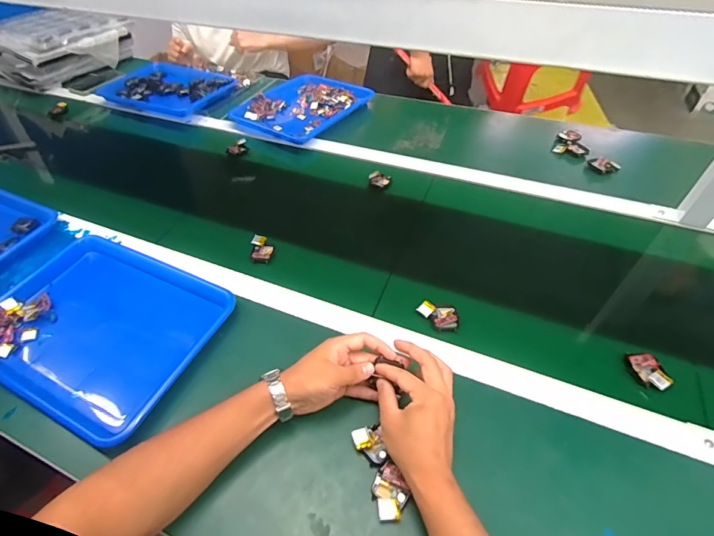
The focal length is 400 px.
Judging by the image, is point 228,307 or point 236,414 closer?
point 236,414

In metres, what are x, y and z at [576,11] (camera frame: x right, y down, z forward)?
(0.142, -0.168, 0.277)

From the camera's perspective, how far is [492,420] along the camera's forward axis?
1.597 feet

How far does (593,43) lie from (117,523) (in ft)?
1.776

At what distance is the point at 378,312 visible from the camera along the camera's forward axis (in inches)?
23.30

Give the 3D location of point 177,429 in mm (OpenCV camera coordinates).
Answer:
(-189, 169, 404)

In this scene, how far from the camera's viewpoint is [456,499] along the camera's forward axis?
1.235 feet

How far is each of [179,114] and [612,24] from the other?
0.915m

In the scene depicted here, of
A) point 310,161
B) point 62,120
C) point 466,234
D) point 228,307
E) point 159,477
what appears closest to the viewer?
point 159,477

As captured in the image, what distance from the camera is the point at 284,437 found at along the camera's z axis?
0.458m

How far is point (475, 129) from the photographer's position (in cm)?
96.8

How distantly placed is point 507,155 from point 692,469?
65.0 cm

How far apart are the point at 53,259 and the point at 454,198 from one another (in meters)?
0.708

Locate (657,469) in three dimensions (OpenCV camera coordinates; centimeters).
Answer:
(30.9, 20.9, 44.5)

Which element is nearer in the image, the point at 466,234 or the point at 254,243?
the point at 254,243

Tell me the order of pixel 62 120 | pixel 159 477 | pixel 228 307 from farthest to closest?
pixel 62 120 → pixel 228 307 → pixel 159 477

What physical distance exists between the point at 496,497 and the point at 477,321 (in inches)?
9.56

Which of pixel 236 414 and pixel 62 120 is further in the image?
pixel 62 120

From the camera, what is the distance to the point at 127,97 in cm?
99.5

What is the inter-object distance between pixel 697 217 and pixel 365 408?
646 mm

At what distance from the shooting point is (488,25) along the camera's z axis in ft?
0.973

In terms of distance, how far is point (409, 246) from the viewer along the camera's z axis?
81.6 cm

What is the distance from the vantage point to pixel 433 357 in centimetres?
46.4
